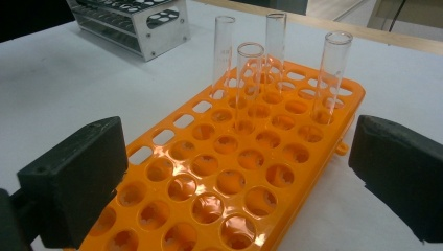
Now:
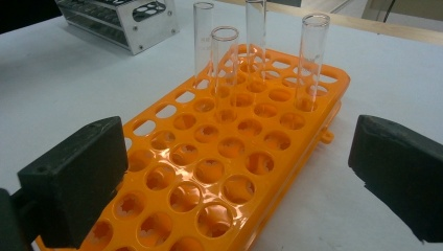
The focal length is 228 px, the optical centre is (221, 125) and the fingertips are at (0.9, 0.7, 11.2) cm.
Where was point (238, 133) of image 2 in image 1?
[257, 144]
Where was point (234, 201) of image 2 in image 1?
[256, 213]
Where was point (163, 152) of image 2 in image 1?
[183, 162]
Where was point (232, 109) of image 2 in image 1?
[250, 120]
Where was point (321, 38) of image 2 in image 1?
[343, 55]
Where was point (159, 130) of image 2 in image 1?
[178, 139]
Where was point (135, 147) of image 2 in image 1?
[155, 156]
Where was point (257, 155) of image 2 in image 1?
[275, 167]
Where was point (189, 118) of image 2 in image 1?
[207, 128]
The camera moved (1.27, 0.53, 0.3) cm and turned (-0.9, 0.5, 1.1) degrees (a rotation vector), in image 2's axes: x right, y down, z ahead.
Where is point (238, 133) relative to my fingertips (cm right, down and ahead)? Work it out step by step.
Same point in image 1: (257, 144)
Lens distortion: small
Corrected for the turn = (257, 144) rotated by (0.9, -0.5, -1.1) degrees = (255, 140)
Shift in x = 255 - 238 = 17 px
Pixels from centre = 255 - 221 = 34 px
Depth = (focal length * move right - pixels from centre * move ahead) / shift = (228 * 1.27 - 34 * 0.3) / 17 = (289.56 - 10.2) / 17 = 279.36 / 17 = 16.4 cm
Right of the camera = (x - centre x) * depth / focal length = (238 - 221) * 16.4 / 228 = 1.2 cm
Down from the camera = (y - centre y) * depth / focal length = (133 - 125) * 16.4 / 228 = 0.6 cm
Offset = (right, down, depth) - fingertips = (1.2, 0.6, 16.4) - (0.9, 0.7, 11.2) = (0.3, -0.1, 5.2) cm
Between the fingers? no
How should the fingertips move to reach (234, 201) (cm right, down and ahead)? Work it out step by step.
Same point in image 1: (256, 213)
Lens distortion: small
Corrected for the turn = (256, 213) rotated by (0.9, -0.5, -1.1) degrees = (255, 208)
Shift in x = 255 - 234 = 21 px
Pixels from centre = 255 - 221 = 34 px
Depth = (focal length * move right - pixels from centre * move ahead) / shift = (228 * 1.27 - 34 * 0.3) / 21 = (289.56 - 10.2) / 21 = 279.36 / 21 = 13.3 cm
Right of the camera = (x - centre x) * depth / focal length = (234 - 221) * 13.3 / 228 = 0.8 cm
Down from the camera = (y - centre y) * depth / focal length = (201 - 125) * 13.3 / 228 = 4.4 cm
Offset = (right, down, depth) - fingertips = (0.8, 4.4, 13.3) - (0.9, 0.7, 11.2) = (-0.1, 3.7, 2.1) cm
Between the fingers? no
